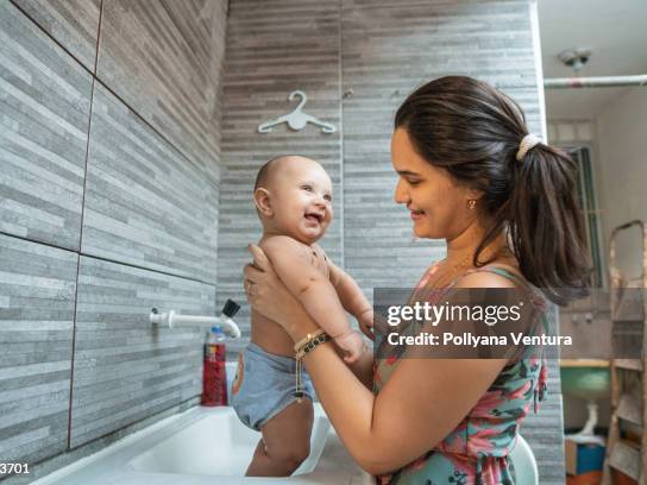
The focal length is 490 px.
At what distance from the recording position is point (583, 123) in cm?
356

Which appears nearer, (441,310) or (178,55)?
(441,310)

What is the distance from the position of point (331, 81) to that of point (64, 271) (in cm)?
127

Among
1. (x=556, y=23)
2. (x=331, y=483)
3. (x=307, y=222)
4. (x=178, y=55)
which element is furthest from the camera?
(x=556, y=23)

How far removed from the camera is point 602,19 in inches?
94.0

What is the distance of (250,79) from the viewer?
72.5 inches

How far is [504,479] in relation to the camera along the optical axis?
708mm

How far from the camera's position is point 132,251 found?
3.59 feet

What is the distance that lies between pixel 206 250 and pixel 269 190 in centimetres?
64

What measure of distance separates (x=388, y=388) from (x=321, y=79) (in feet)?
4.62

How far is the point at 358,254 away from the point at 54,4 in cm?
115

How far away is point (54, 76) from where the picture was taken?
82cm

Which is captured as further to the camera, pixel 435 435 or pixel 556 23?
pixel 556 23

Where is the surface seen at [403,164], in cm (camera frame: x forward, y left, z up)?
(78, -13, 12)

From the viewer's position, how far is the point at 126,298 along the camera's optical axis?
1074mm

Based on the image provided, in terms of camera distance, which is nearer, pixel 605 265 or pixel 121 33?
pixel 121 33

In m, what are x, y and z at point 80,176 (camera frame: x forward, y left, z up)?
(0.89, 0.45, 0.12)

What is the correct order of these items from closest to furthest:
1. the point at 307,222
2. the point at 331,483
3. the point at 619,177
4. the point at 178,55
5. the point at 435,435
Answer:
1. the point at 435,435
2. the point at 331,483
3. the point at 307,222
4. the point at 178,55
5. the point at 619,177

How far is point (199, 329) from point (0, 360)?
89cm

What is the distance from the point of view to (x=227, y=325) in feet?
4.33

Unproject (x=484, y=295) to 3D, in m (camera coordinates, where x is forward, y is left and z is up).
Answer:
(0.67, -0.22, -0.07)

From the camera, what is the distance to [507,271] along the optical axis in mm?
700

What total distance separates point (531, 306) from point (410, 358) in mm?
193
